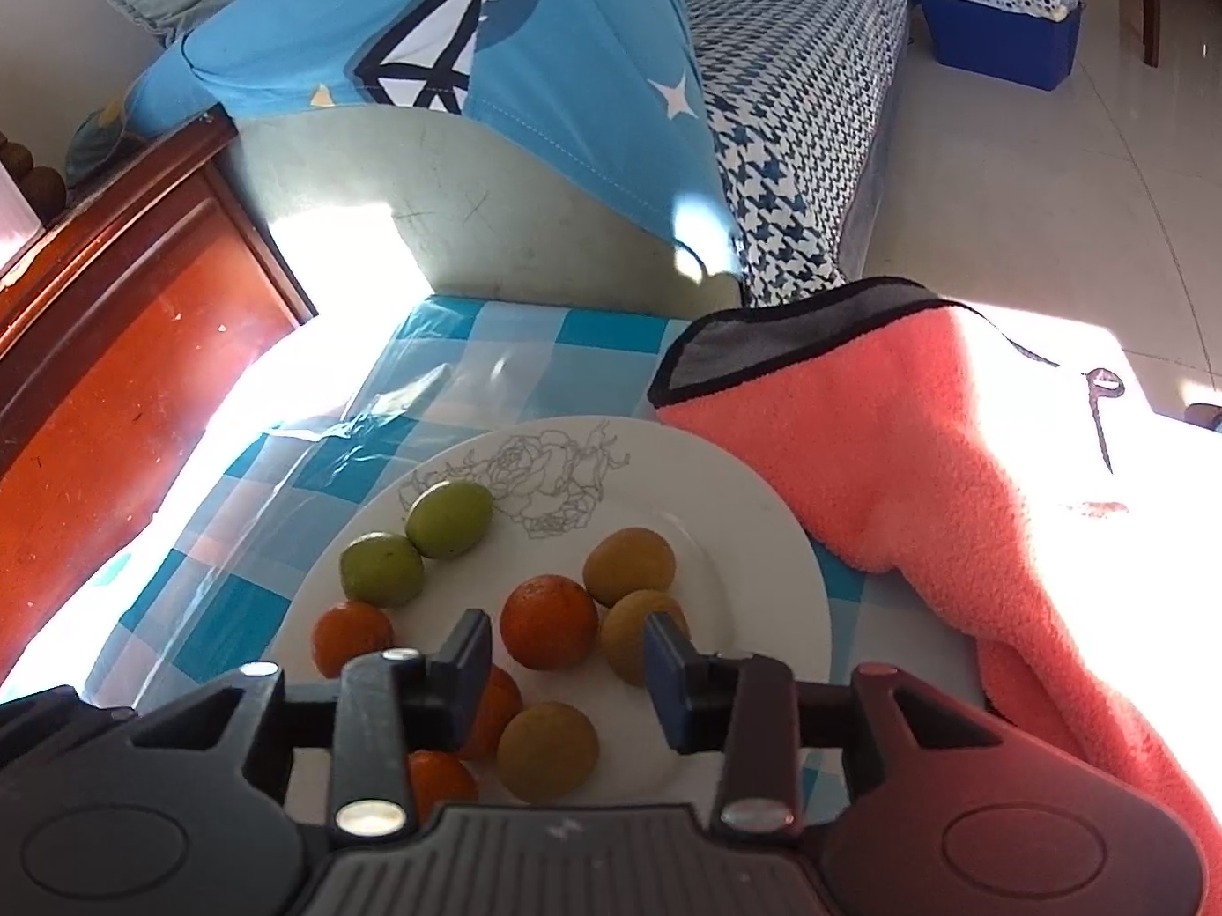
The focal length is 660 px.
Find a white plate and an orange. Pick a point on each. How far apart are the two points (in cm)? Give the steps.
White plate: pixel (569, 481), depth ≈ 26.2 cm
Orange: pixel (550, 620), depth ≈ 19.9 cm
Offset in the image plane ≈ 4.3 cm
Depth offset = 26.2 - 19.9 = 6.3 cm
Straight-line distance = sqrt(offset in the image plane^2 + depth offset^2) = sqrt(4.3^2 + 6.3^2) = 7.6 cm
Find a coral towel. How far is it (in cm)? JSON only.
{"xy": [926, 446], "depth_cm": 19.5}
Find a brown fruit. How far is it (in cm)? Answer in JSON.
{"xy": [550, 748], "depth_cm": 17.2}
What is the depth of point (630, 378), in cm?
30.9
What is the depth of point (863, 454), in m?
0.220
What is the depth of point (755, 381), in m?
0.256
